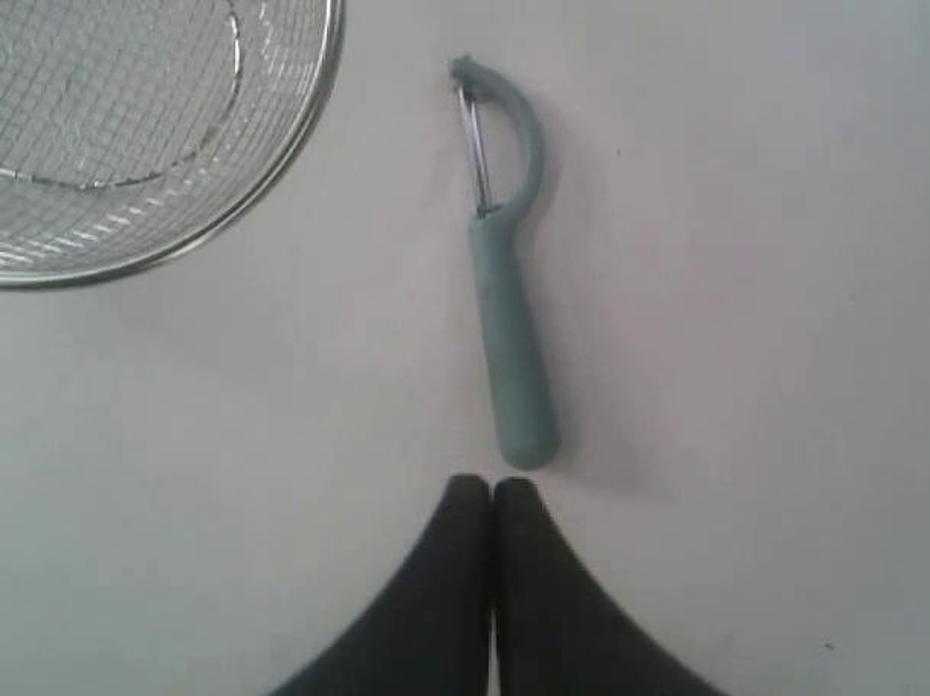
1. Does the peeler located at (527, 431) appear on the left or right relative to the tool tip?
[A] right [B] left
A
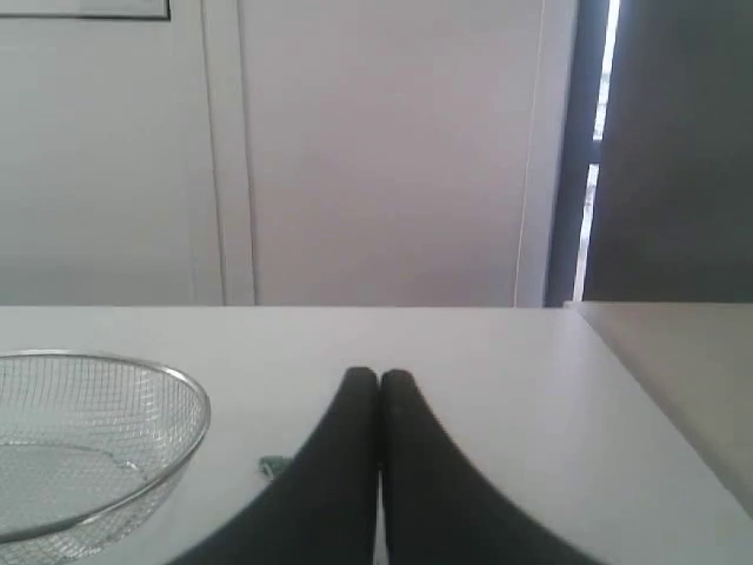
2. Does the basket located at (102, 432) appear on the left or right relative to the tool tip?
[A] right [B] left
B
